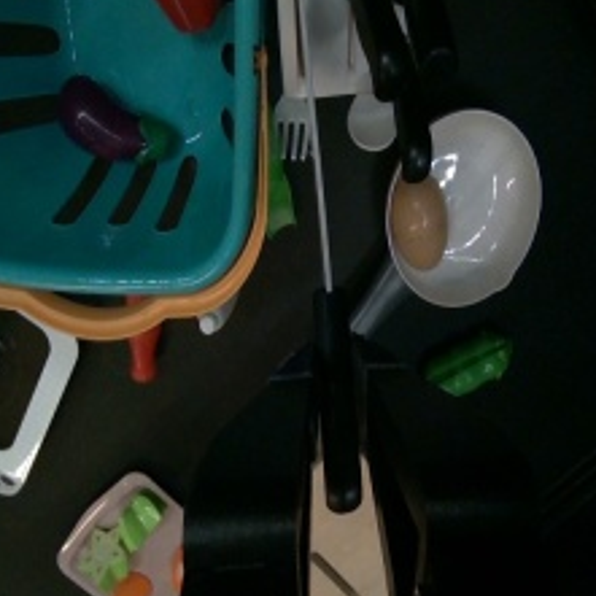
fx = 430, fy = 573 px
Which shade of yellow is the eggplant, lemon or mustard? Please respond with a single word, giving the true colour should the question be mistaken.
Purple
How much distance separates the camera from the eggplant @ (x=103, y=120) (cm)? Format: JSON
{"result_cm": 30}
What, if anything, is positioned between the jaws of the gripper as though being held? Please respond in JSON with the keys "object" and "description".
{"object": "utensil", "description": "black handle with a long, thin metallic part extending from it"}
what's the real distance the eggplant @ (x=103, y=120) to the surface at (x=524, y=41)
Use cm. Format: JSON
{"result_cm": 32}
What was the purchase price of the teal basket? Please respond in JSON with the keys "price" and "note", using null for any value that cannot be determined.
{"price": null, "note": "The price of the basket cannot be determined from the photo."}
